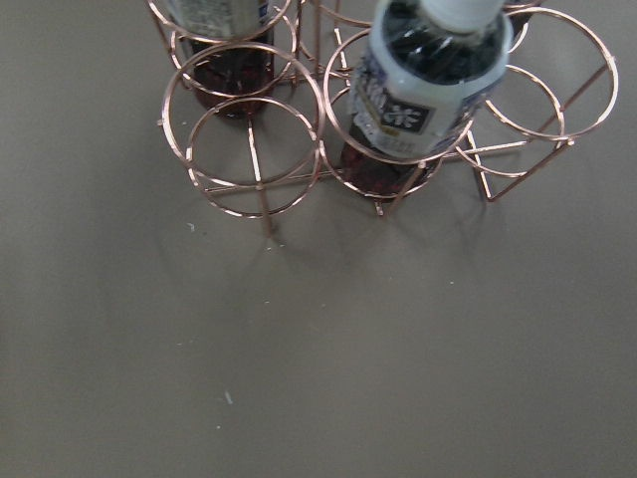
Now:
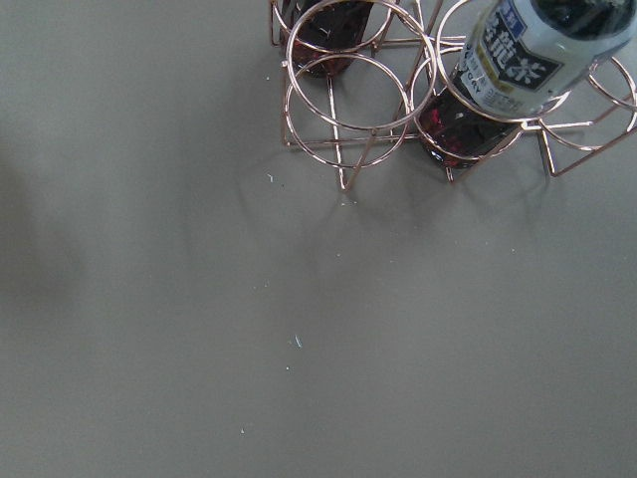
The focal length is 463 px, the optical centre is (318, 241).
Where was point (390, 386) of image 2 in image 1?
[326, 439]
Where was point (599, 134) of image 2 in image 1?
[535, 152]
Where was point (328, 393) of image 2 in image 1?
[261, 452]
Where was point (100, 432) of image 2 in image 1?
out of view
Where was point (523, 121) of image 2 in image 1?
[428, 160]
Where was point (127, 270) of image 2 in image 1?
[44, 337]
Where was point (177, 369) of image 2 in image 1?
[100, 439]
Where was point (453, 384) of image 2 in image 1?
[393, 431]
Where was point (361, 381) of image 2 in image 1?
[295, 436]
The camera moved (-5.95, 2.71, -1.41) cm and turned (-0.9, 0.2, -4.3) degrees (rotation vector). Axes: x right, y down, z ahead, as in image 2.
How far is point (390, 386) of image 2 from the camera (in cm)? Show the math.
In image 1: (326, 439)
Lens distortion: small
With the camera's turn undone = (326, 439) rotated by (0.9, -0.2, 4.3) degrees = (310, 430)
Disparity in x = 310 − 390 = -80 px
Pixels from centre = 310 − 318 = -8 px
Depth = (focal length × move right − pixels from centre × move ahead) ÷ disparity = (463 × (-5.95) − (-8) × (-1.41)) ÷ (-80) = (-2754.85 − 11.28) ÷ (-80) = -2766.13 ÷ (-80) = 34.6 cm
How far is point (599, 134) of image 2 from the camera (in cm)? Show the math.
In image 1: (535, 152)
Lens distortion: small
With the camera's turn undone = (535, 152) rotated by (0.9, -0.2, 4.3) degrees = (540, 161)
Disparity in x = 540 − 599 = -59 px
Pixels from centre = 540 − 318 = 222 px
Depth = (focal length × move right − pixels from centre × move ahead) ÷ disparity = (463 × (-5.95) − 222 × (-1.41)) ÷ (-59) = (-2754.85 − (-313.02)) ÷ (-59) = -2441.83 ÷ (-59) = 41.4 cm
